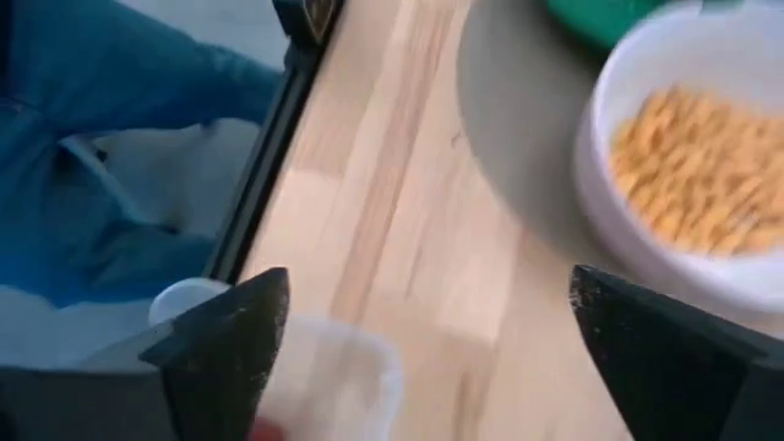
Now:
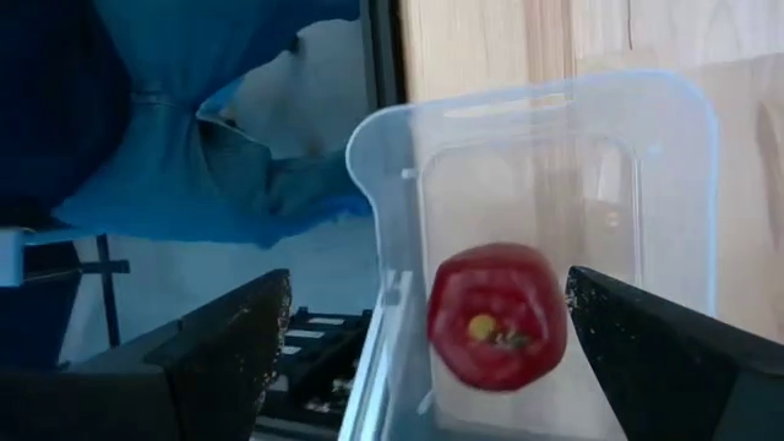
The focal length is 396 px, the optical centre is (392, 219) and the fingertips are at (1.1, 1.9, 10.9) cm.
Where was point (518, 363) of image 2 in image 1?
out of view
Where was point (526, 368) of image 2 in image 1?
out of view
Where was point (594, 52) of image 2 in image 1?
[388, 284]
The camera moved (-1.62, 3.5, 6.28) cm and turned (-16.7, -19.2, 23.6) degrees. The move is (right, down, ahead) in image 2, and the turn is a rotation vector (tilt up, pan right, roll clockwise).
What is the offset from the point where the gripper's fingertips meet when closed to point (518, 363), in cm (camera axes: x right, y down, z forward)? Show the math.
Match in image 1: out of view, so can't triangulate
Depth ~ 16.4 cm
Right of the camera = (x - centre x) * depth / focal length = (518 - 392) * 16.4 / 396 = 5.2 cm
Down from the camera = (y - centre y) * depth / focal length = (363 - 219) * 16.4 / 396 = 6.0 cm
Offset = (right, down, depth) - fingertips = (5.2, 6.0, 16.4) - (1.1, 1.9, 10.9) = (4.1, 4.1, 5.5) cm
Would closing now pinch that exact spot? no
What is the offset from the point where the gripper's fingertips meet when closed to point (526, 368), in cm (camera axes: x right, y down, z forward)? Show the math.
Match in image 1: out of view, so can't triangulate
Depth ~ 16.4 cm
Right of the camera = (x - centre x) * depth / focal length = (526 - 392) * 16.4 / 396 = 5.5 cm
Down from the camera = (y - centre y) * depth / focal length = (368 - 219) * 16.4 / 396 = 6.2 cm
Offset = (right, down, depth) - fingertips = (5.5, 6.2, 16.4) - (1.1, 1.9, 10.9) = (4.4, 4.3, 5.5) cm
Would closing now pinch that exact spot? no
